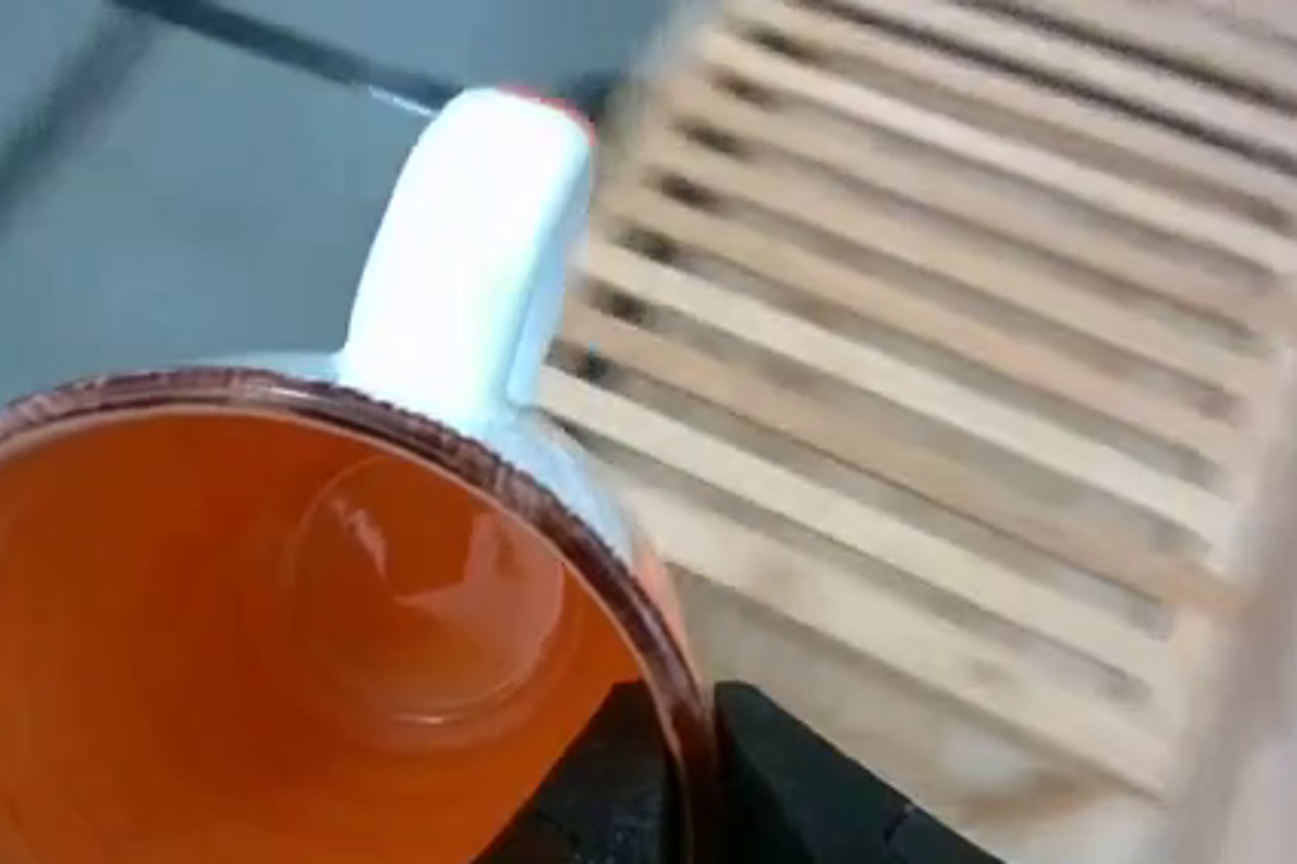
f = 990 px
Does the white handle fit in 0.9 centimetres of space side to side? Answer: Nope
How far away from the viewer does the orange mug sit? Measure in centimetres. Answer: Approximately 14 centimetres.
Report the depth value at the white handle. Measure in centimetres. Answer: Close to 10 centimetres.
